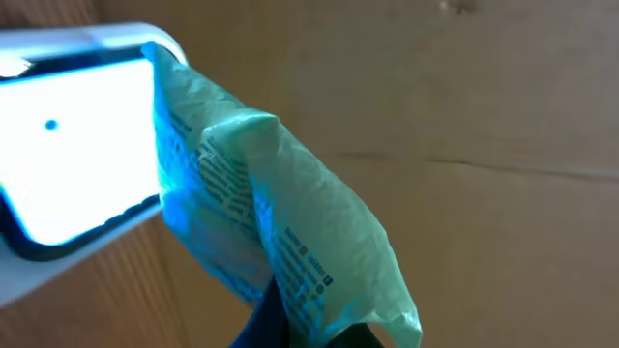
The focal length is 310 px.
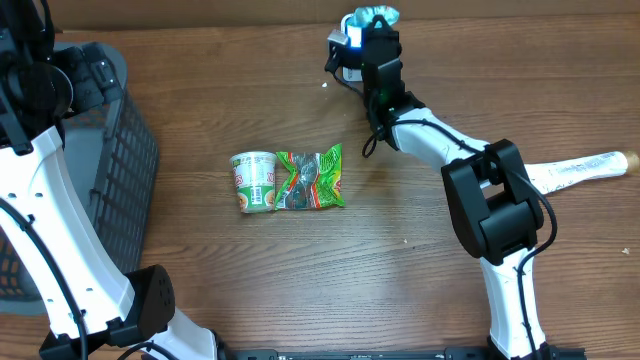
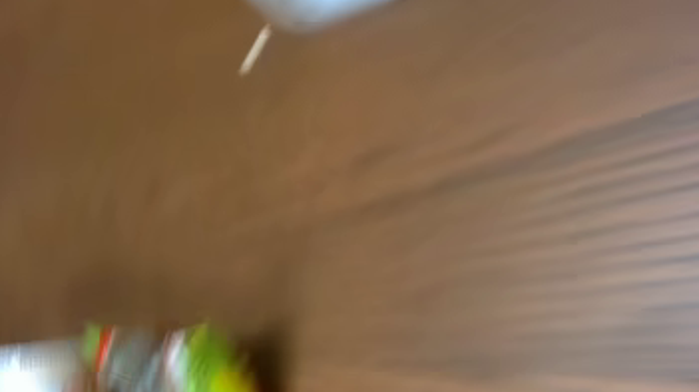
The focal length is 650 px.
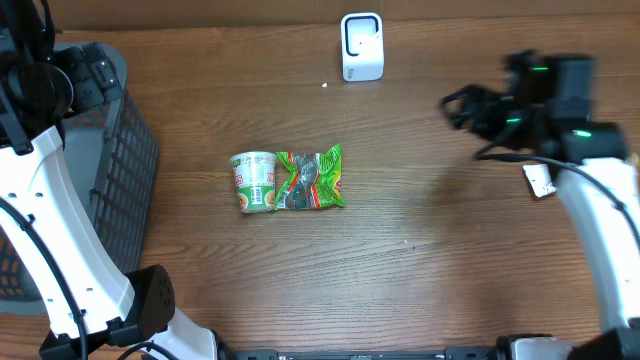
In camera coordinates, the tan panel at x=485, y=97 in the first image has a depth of eight inches.
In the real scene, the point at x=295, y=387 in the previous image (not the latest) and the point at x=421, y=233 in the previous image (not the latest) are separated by five inches, point to point.
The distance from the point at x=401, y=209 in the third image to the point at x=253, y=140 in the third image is five inches.
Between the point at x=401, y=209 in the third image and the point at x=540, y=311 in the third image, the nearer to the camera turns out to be the point at x=540, y=311 in the third image.
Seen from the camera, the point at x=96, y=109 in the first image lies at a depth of five inches.
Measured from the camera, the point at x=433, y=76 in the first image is eight inches away.
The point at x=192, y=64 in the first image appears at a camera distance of nine inches.
